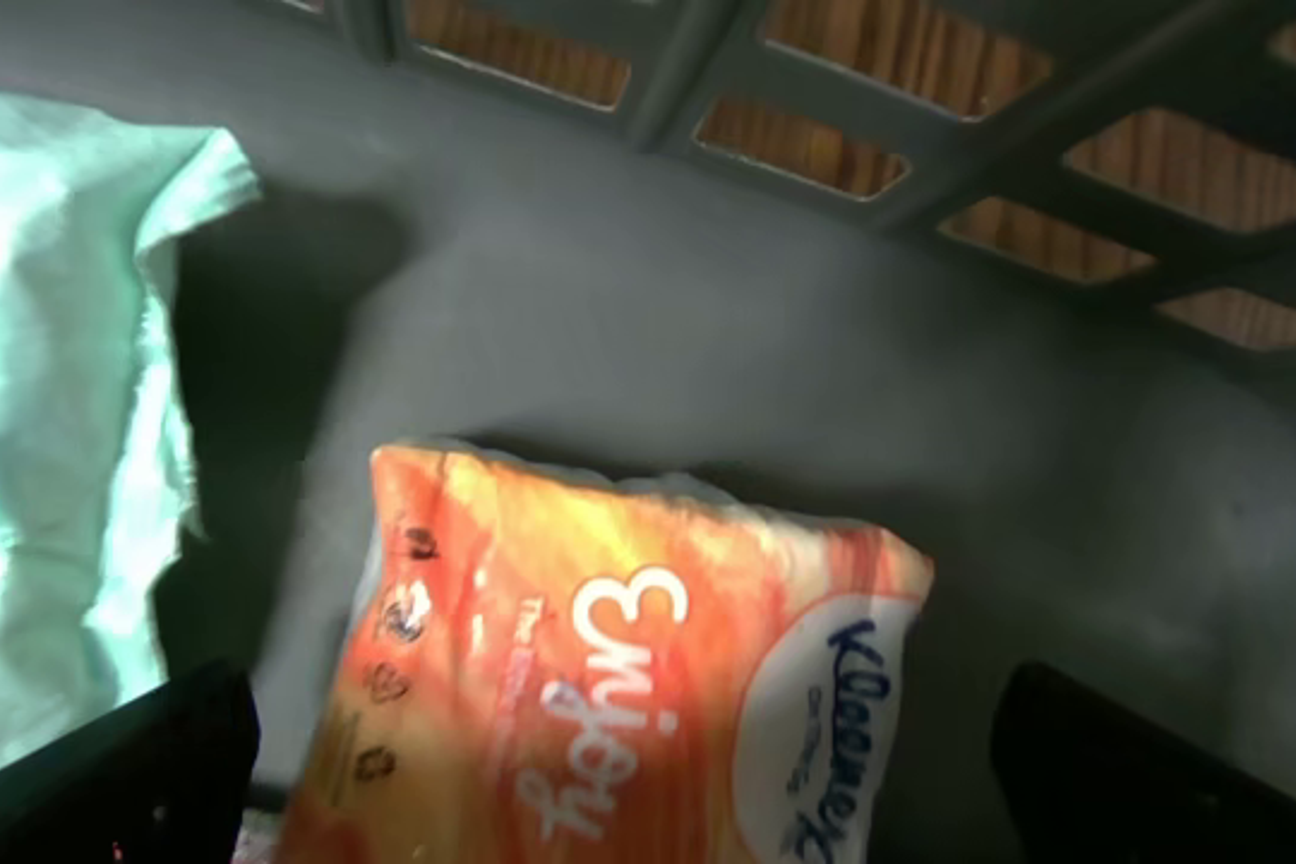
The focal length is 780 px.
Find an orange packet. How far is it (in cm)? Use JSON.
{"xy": [615, 699], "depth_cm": 8.8}
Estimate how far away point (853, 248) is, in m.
0.117
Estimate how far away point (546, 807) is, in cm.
8.7
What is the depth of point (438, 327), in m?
0.111
